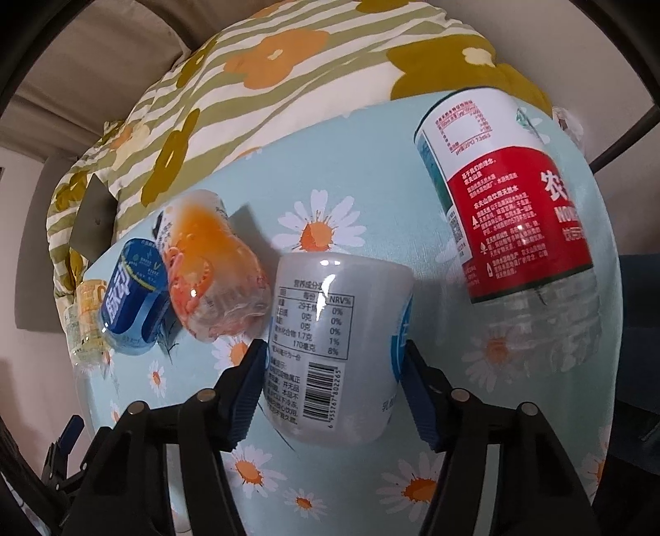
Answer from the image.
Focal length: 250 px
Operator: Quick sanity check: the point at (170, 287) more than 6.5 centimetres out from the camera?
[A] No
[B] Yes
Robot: [B]
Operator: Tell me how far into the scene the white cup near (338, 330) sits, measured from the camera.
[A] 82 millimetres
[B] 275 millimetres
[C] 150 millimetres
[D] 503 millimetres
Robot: [A]
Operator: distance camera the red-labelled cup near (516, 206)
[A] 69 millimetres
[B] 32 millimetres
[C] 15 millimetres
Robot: [A]
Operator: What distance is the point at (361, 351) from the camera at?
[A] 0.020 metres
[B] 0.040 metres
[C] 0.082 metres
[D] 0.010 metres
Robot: [C]
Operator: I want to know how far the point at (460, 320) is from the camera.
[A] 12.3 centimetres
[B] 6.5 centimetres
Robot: [A]
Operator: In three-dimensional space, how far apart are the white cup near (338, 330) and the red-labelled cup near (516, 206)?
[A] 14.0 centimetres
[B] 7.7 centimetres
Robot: [B]
